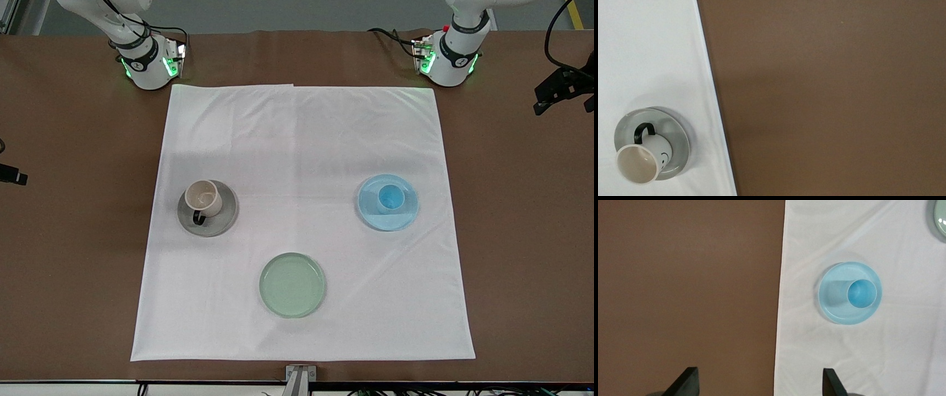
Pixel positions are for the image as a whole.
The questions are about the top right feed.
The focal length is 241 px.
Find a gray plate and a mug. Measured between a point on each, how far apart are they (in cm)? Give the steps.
Gray plate: at (670, 120), depth ≈ 56.2 cm
Mug: at (638, 163), depth ≈ 55.2 cm
Difference across the image ≈ 12.2 cm
Depth difference = 56.2 − 55.2 = 1.0 cm
Total distance = √(difference across the image² + depth difference²) = √(12.2² + 1.0²) = 12.2 cm
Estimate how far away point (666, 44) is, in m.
0.515
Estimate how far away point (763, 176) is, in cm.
59.5
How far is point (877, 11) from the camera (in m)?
0.467
